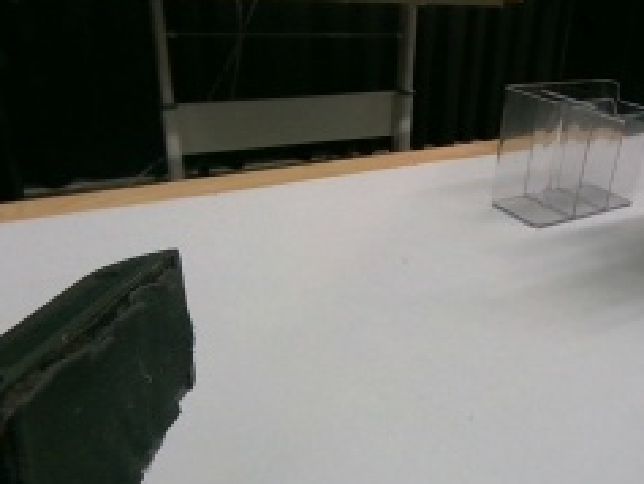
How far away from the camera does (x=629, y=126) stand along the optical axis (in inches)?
17.92

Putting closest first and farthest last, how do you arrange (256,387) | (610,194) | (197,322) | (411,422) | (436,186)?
(411,422), (256,387), (197,322), (610,194), (436,186)

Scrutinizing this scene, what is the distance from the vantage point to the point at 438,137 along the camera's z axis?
2.492 m

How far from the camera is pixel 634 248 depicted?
421mm

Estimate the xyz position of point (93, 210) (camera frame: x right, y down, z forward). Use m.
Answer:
(-0.171, -0.023, 0.486)

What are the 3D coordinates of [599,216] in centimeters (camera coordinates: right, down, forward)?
(23.8, -2.3, 47.8)

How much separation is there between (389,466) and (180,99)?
2049 millimetres

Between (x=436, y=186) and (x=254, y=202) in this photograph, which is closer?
(x=254, y=202)

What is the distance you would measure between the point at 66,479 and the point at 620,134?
487mm

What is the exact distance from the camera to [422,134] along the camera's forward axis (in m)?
2.460

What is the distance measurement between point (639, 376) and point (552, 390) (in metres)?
0.051

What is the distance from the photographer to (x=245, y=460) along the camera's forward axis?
0.247 meters

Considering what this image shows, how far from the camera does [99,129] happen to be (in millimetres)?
2202

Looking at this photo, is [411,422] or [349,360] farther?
[349,360]

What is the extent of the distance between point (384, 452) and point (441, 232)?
0.231m

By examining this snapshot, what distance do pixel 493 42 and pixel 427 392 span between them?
7.802 ft

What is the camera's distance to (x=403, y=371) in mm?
297

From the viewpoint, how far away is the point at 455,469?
0.238 meters

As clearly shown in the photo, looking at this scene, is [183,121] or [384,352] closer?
[384,352]

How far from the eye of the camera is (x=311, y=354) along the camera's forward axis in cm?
31.1

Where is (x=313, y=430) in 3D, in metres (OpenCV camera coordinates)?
(-0.003, 0.083, 0.261)

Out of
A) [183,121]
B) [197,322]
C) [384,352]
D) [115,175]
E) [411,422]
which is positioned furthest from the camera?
[115,175]

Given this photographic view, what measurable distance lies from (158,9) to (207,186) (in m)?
1.200
